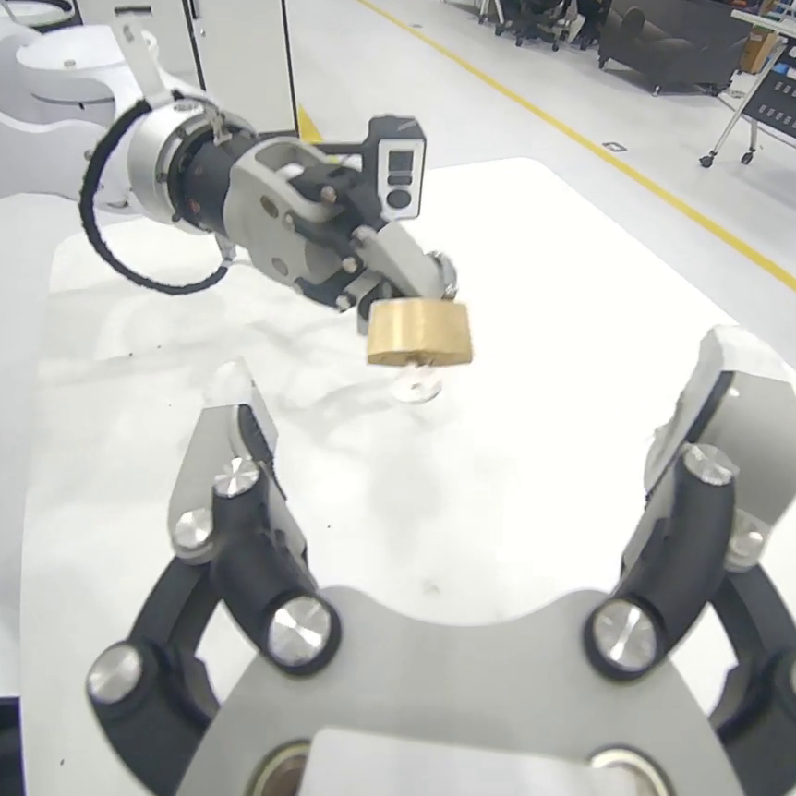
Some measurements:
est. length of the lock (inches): 2
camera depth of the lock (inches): 8
